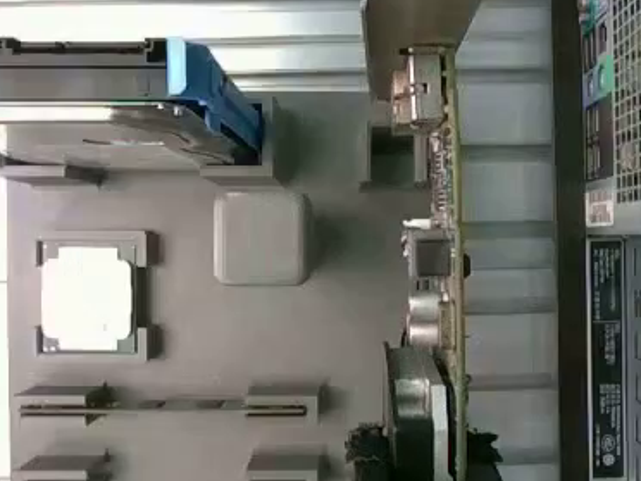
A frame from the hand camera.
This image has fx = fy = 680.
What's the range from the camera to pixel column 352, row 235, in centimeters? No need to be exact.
35 cm
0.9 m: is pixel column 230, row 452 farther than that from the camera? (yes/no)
no
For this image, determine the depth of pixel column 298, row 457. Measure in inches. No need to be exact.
13 in
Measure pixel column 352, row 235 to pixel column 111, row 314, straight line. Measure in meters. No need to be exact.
0.12 m
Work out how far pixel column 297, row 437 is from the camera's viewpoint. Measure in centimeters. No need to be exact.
34 cm
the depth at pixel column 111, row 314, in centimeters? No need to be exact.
34 cm
